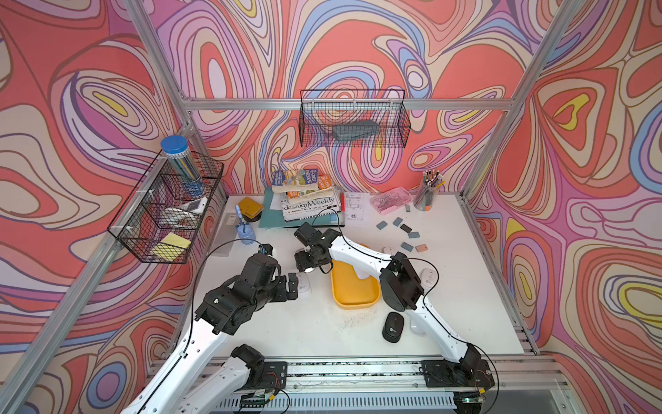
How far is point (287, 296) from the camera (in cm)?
63.4
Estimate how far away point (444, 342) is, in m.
0.641
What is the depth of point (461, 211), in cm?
116.3
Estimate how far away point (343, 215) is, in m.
1.139
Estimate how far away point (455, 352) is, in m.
0.640
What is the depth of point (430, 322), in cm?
63.6
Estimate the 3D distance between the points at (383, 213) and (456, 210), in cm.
34.5
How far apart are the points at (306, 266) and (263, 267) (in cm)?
35.3
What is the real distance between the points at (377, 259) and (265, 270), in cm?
27.4
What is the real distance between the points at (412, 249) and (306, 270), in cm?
43.7
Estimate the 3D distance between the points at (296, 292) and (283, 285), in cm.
4.0
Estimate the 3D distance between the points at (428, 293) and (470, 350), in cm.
20.9
